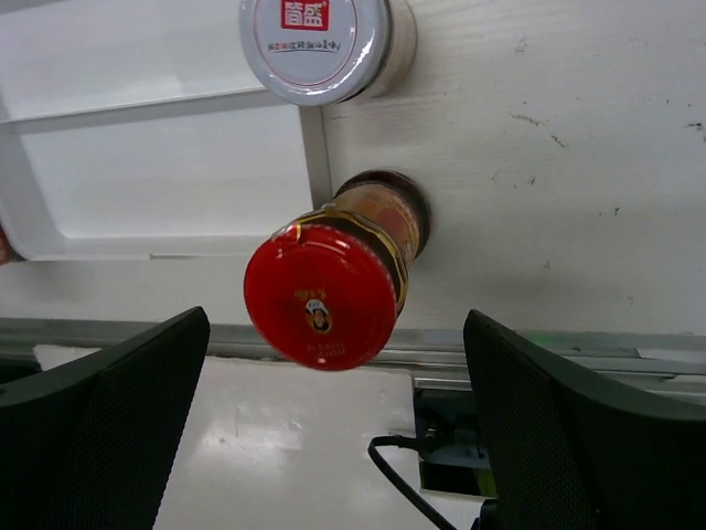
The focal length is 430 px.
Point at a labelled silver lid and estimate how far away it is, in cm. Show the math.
Location: (314, 52)
Edge pixels: (245, 53), (385, 53)
Size in the image = 385 - 245 = 140 px
True size ≈ 6.0 cm
Depth = focal length × true size / size in the image = 430 × 6.0 / 140 = 18.4 cm
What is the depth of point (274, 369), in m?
0.373
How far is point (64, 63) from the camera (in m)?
0.310
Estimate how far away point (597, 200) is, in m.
0.253
